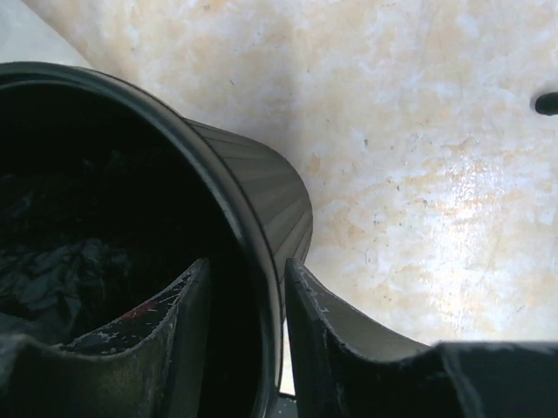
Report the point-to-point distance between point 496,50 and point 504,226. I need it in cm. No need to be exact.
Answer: 16
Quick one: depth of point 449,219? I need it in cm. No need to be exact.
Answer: 38
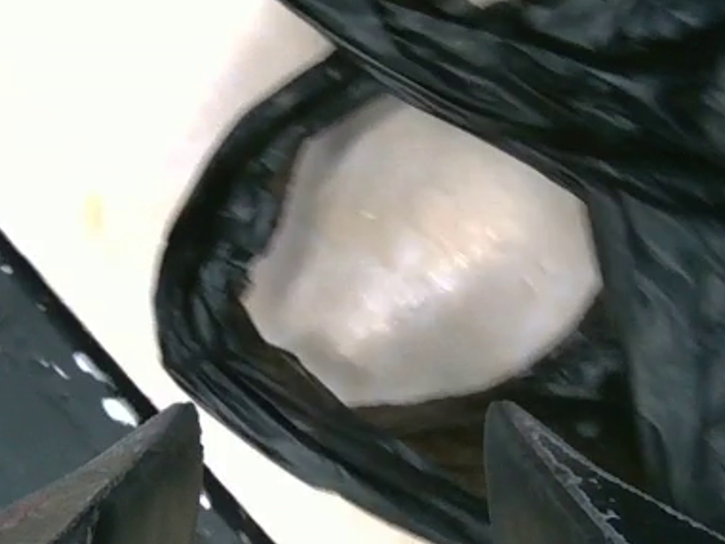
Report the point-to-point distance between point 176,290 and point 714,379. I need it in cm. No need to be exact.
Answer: 13
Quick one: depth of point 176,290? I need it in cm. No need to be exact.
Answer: 21
